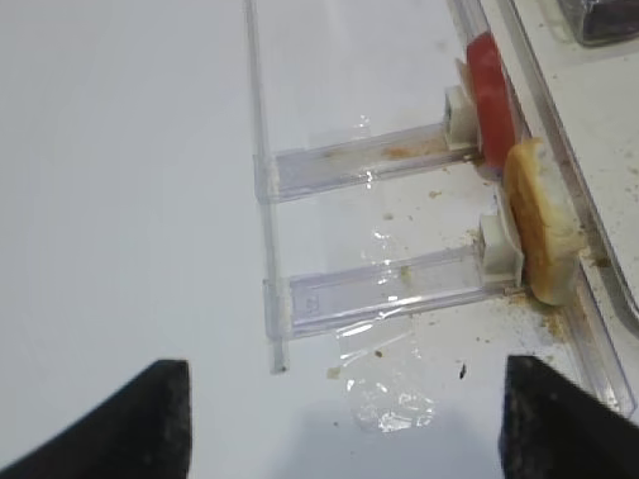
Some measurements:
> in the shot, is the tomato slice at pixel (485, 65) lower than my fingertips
no
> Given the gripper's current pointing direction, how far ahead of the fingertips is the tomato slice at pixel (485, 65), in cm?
27.5
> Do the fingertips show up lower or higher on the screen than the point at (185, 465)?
higher
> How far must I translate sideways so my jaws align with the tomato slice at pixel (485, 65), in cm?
right by 8.5
